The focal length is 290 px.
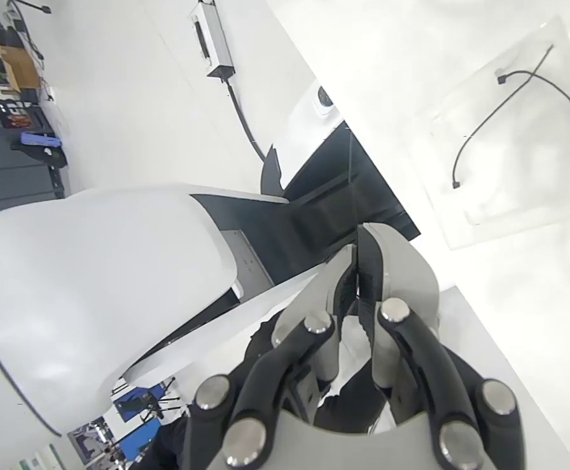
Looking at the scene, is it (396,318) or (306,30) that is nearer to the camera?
(396,318)

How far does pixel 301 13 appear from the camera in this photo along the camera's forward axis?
0.26m

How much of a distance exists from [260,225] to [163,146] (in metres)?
1.76

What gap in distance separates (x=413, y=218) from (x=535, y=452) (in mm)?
1249

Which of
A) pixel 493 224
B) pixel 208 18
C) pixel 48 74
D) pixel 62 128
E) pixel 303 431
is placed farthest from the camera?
pixel 62 128

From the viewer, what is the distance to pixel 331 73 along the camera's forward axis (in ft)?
0.82

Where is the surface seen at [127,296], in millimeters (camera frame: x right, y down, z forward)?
(-146, 62, 325)

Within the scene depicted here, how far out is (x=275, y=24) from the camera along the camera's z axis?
1121mm

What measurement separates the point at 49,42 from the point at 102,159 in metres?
1.05

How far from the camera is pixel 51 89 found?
144.06 inches

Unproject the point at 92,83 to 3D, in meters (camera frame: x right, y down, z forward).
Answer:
(-1.454, -1.200, 2.760)

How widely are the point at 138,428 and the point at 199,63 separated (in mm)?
3863

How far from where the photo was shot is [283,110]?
4.042 ft

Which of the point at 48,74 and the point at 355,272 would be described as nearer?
the point at 355,272

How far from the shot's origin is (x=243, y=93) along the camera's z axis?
4.568 ft

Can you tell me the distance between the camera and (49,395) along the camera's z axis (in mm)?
299

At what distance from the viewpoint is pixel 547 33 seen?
13.0 cm
